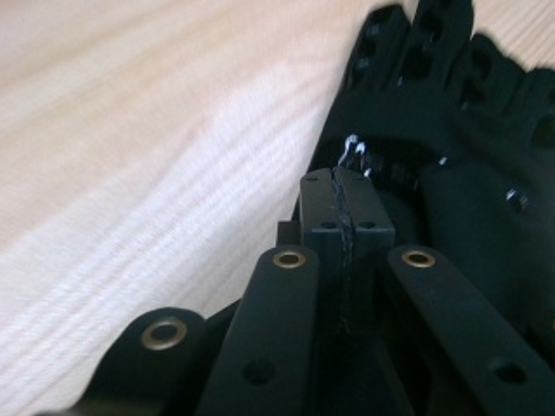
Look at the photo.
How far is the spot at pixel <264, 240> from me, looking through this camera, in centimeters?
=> 13.1 cm
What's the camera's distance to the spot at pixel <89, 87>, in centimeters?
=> 15.0 cm
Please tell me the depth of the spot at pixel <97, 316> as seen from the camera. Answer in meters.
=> 0.120 m
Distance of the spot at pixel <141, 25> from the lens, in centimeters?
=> 16.2 cm
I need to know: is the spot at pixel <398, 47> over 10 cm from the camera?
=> yes
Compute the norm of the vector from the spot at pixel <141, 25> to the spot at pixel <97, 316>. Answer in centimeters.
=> 11.8 cm
